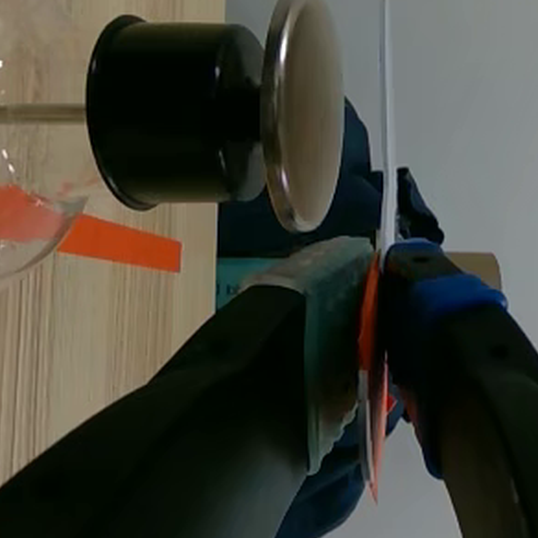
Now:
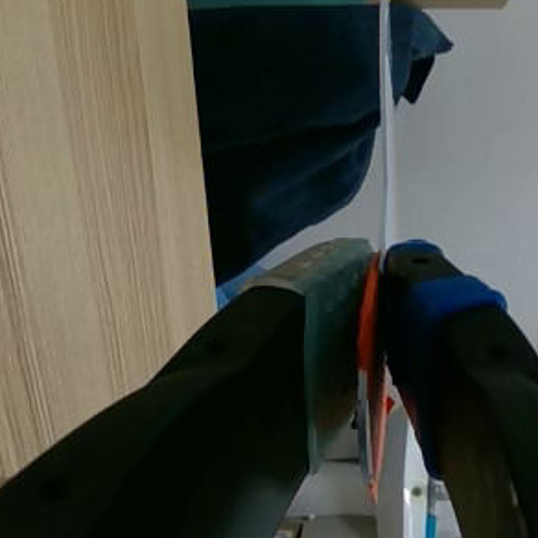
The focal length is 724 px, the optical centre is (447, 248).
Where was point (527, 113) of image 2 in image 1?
hidden
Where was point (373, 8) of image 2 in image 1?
hidden
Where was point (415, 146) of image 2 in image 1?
[411, 454]
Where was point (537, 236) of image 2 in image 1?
out of view
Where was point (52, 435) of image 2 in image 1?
out of view
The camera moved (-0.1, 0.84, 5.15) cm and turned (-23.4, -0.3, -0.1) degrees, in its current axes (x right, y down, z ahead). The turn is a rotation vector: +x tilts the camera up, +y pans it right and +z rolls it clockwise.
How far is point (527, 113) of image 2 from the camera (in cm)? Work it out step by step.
Same point in image 1: hidden, so can't triangulate
Depth by eye ~ 137.0 cm
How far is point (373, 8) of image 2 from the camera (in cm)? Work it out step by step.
Same point in image 1: hidden, so can't triangulate
Depth by eye ~ 51.3 cm
